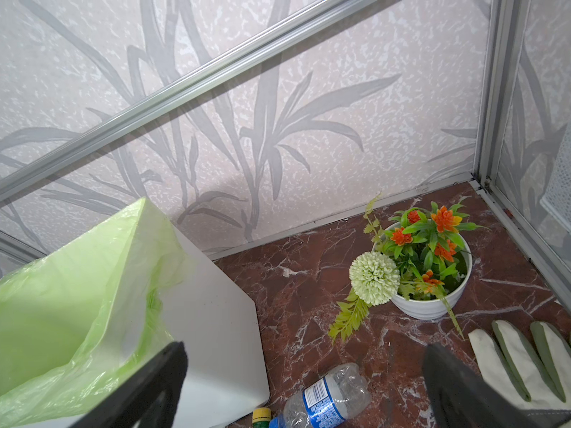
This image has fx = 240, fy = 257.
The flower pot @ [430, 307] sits 29.1 cm from the gripper's fingertips.
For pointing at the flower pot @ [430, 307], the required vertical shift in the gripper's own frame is down.
